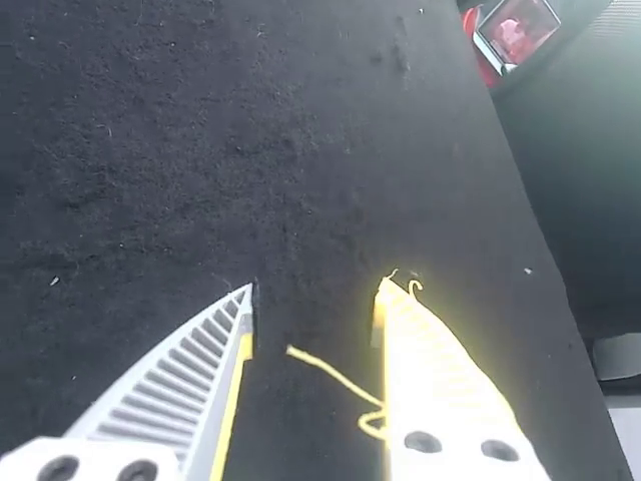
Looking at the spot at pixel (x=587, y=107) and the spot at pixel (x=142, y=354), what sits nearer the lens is the spot at pixel (x=142, y=354).
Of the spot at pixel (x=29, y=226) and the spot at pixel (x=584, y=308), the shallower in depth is the spot at pixel (x=29, y=226).
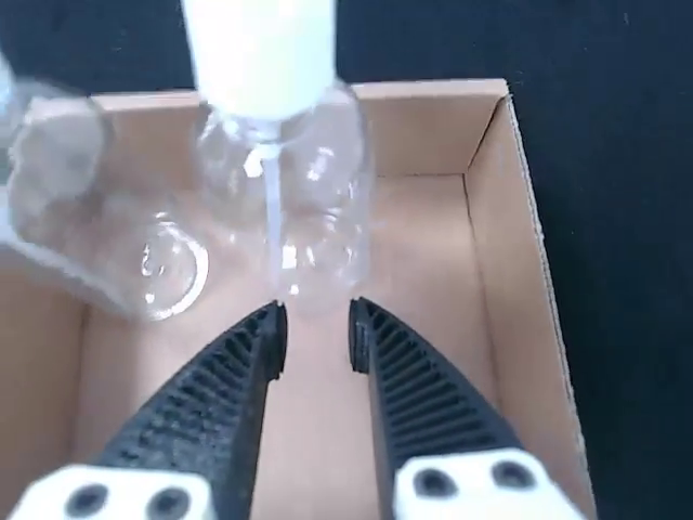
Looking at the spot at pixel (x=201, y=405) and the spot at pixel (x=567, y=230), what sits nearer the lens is the spot at pixel (x=201, y=405).
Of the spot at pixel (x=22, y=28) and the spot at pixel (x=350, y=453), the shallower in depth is the spot at pixel (x=350, y=453).
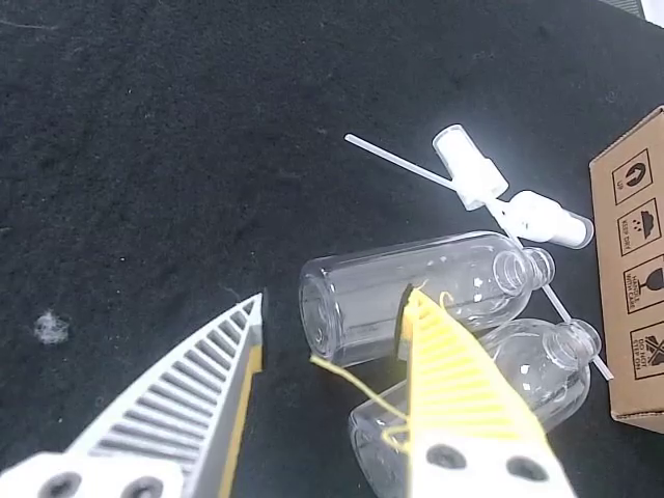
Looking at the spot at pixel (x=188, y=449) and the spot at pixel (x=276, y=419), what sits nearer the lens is the spot at pixel (x=188, y=449).
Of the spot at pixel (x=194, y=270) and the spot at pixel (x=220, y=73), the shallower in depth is the spot at pixel (x=194, y=270).
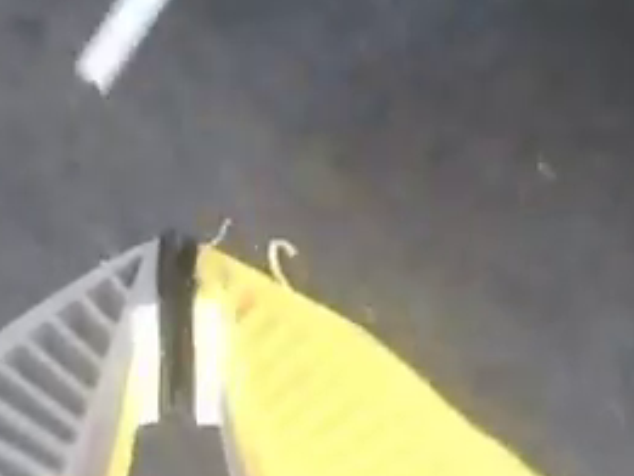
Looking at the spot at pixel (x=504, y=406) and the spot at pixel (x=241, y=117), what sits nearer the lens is the spot at pixel (x=241, y=117).
